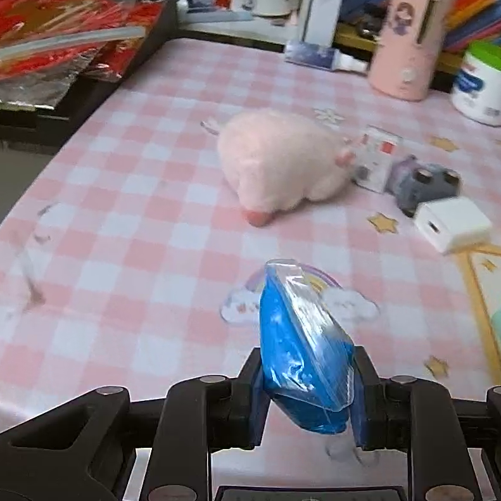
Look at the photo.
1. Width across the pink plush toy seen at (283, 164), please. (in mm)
about 98 mm
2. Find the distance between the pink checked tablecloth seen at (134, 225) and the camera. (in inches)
about 13.4 in
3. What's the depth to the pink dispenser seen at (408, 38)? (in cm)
about 57.1 cm
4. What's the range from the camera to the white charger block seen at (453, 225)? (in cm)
about 38.3 cm
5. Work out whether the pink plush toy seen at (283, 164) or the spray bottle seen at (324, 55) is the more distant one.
the spray bottle
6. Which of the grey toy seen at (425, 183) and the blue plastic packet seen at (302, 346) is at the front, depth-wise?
the blue plastic packet
